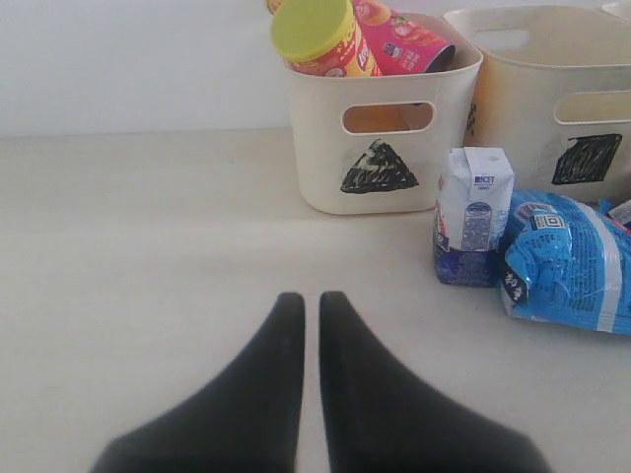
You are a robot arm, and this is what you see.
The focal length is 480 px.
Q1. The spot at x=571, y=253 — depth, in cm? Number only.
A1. 31.5

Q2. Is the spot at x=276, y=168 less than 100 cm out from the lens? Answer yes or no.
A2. yes

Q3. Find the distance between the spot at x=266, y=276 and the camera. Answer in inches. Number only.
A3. 16.4

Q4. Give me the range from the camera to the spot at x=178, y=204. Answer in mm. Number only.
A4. 523

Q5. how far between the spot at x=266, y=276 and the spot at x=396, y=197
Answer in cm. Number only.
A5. 15.0

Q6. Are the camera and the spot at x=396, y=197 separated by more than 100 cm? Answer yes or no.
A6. no

